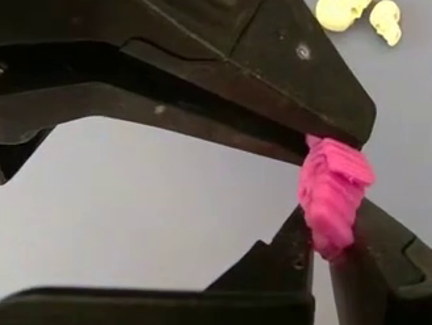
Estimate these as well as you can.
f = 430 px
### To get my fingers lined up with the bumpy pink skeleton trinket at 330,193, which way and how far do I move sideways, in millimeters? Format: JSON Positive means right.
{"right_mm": 4}

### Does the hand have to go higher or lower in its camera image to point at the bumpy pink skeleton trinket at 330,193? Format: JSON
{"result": "up"}

